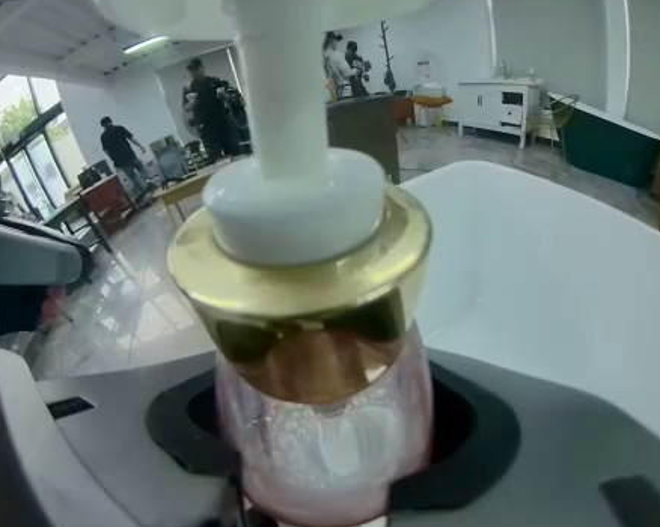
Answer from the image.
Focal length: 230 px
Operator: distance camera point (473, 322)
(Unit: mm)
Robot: 703 mm.
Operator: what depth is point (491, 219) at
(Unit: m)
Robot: 0.604 m.
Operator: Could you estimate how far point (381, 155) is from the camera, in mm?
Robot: 1450 mm.
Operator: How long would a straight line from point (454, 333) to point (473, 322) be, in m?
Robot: 0.082 m.
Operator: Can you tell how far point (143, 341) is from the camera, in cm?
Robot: 113.5 cm.
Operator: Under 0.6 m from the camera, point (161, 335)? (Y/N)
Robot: N.
